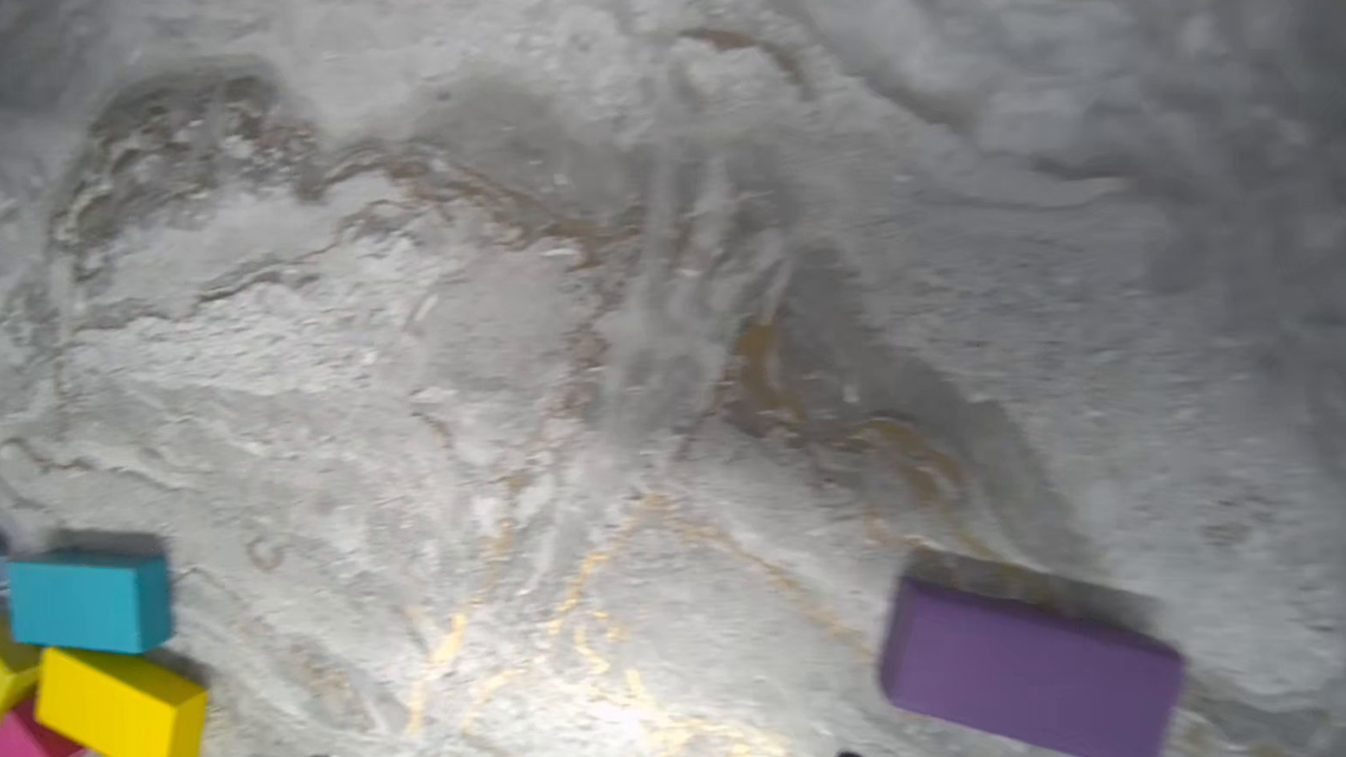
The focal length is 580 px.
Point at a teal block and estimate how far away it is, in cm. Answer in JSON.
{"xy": [90, 599], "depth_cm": 20.9}
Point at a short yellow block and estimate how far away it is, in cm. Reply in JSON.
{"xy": [119, 703], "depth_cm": 21.0}
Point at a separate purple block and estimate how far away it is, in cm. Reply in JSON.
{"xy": [1071, 685], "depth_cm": 14.5}
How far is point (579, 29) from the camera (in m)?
0.173
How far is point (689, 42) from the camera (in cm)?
16.8
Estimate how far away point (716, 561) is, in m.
0.176
